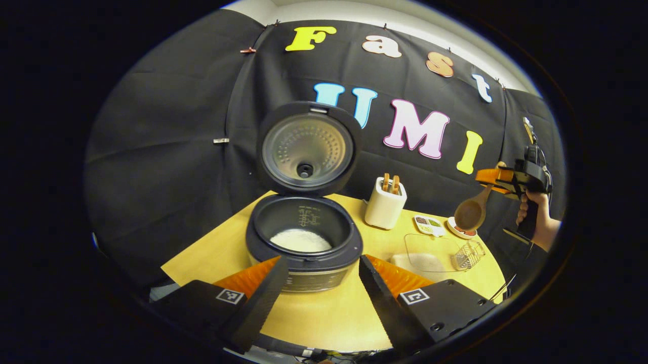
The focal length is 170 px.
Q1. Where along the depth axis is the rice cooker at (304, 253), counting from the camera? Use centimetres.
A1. 23.5 cm

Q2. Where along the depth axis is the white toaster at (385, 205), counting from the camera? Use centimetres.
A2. 55.0 cm

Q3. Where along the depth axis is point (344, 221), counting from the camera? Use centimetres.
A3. 35.7 cm

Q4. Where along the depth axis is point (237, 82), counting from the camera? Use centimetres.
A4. 69.9 cm

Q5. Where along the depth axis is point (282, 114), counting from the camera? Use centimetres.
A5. 27.6 cm

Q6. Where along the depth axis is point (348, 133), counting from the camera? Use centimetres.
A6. 32.3 cm

